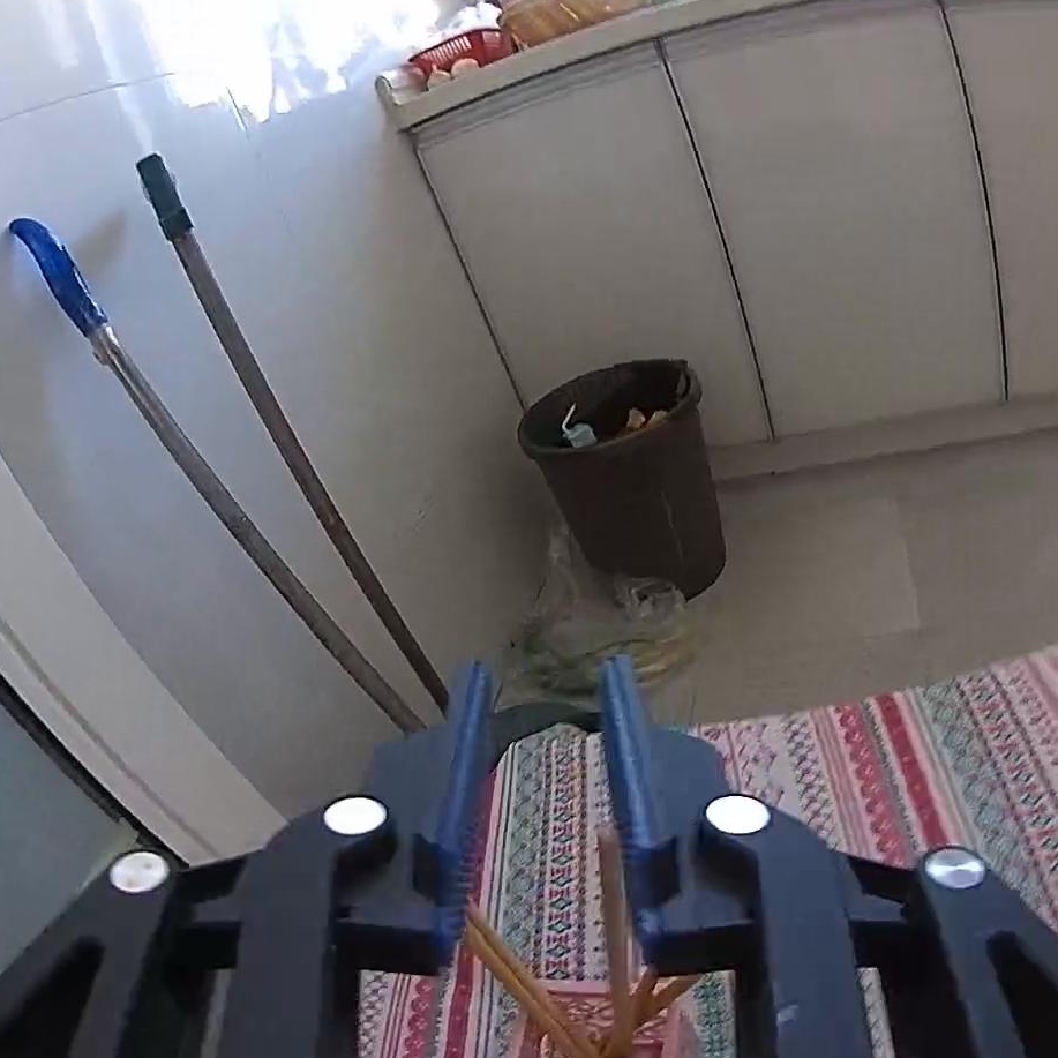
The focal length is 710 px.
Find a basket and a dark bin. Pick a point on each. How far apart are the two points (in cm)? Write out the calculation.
Basket: at (587, 2), depth: about 88.0 cm
Dark bin: at (638, 502), depth: about 92.5 cm
Difference in the image plane: about 76.0 cm
Depth difference = 92.5 - 88.0 = 4.5 cm
Total distance = sqrt(difference in the image plane^2 + depth difference^2) = sqrt(76.0^2 + 4.5^2) = 76.1 cm
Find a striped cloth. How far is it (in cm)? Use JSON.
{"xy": [1004, 763], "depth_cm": 37.0}
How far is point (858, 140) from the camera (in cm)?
81.5
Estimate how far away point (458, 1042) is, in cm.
35.3
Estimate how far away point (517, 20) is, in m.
0.932
